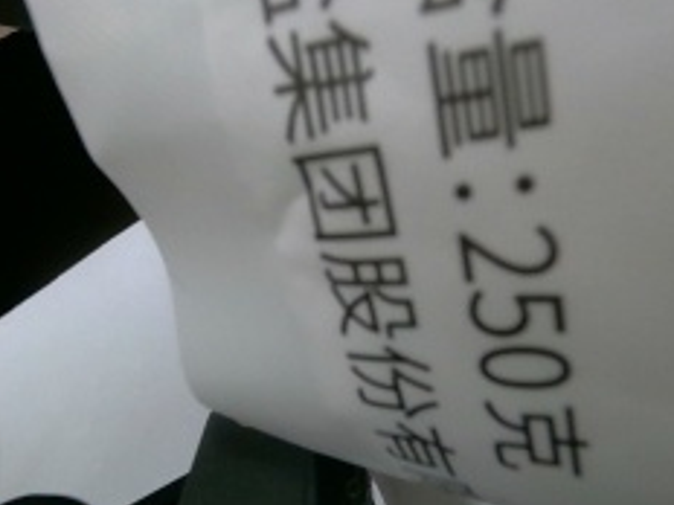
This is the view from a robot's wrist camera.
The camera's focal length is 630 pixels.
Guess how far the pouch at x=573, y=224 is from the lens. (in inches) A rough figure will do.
2 inches

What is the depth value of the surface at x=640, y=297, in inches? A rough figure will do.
2 inches

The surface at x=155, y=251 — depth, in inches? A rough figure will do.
15 inches

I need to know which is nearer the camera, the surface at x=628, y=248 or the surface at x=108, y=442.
the surface at x=628, y=248

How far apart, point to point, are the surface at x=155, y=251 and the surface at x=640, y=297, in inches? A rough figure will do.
14 inches

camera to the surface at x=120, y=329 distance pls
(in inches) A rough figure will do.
13 inches

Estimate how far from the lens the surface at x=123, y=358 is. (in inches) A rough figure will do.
12 inches

